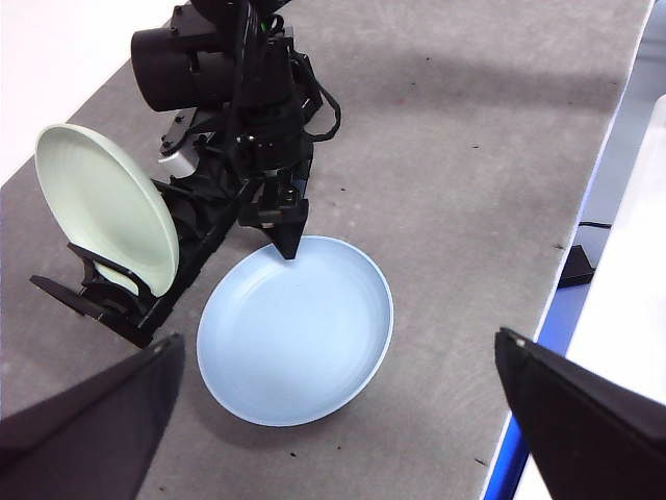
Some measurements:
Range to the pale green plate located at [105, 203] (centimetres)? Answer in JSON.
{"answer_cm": 51.8}
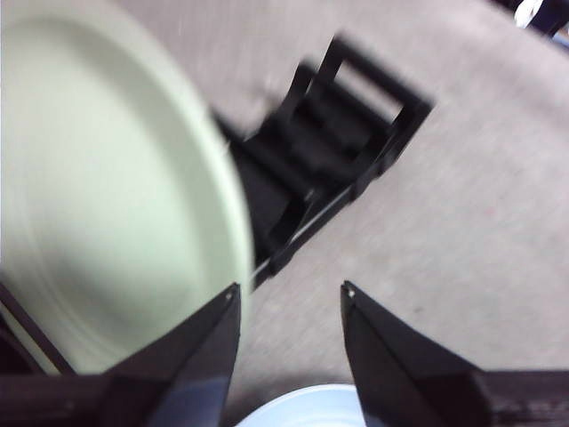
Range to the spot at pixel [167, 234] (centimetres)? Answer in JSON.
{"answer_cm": 19.1}
